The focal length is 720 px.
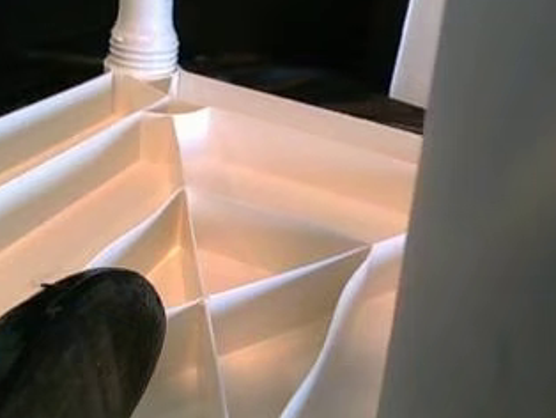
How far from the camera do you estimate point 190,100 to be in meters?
0.493

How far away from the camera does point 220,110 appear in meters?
0.475

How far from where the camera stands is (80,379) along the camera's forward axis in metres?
0.079

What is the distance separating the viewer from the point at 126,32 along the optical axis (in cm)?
48.7

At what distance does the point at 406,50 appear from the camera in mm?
690

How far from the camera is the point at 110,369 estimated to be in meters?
0.086

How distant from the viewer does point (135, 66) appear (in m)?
0.496

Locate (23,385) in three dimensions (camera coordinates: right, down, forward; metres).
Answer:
(-0.025, 0.017, 0.071)

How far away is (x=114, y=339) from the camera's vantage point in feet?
0.292

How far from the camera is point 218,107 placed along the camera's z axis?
1.578 ft
